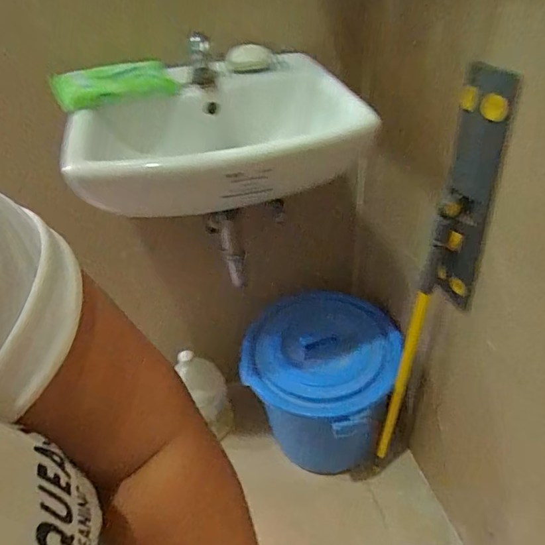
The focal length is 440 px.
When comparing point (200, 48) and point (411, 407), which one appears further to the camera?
point (411, 407)

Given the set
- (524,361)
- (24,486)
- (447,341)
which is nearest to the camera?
(24,486)

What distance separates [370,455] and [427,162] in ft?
2.466

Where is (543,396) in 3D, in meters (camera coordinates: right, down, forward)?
(0.523, 0.240, 0.842)

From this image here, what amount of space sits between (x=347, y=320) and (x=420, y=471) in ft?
1.358

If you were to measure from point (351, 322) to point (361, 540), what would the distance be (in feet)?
1.600

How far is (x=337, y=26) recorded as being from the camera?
556mm

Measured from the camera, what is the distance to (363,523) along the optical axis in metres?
1.010

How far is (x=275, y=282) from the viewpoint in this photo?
42.73 inches

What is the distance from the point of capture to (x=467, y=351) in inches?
36.31

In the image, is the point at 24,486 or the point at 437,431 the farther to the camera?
the point at 437,431

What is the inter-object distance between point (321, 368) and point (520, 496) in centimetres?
47.3

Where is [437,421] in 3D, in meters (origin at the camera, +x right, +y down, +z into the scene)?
(0.384, 0.345, 1.010)

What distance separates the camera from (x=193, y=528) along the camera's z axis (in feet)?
0.866

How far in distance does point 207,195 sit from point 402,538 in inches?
34.49

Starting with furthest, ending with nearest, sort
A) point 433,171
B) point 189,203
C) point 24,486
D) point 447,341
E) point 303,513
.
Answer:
point 303,513 > point 447,341 > point 433,171 > point 189,203 > point 24,486

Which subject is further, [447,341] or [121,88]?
[447,341]

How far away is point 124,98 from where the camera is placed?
0.651 metres

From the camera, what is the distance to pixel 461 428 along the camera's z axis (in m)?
0.975

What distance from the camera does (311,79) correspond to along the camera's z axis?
700 millimetres

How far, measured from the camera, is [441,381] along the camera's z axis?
98.7 centimetres

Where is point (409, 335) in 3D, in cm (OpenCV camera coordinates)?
(31.7, 14.5, 100.9)

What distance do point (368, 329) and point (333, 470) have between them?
395mm
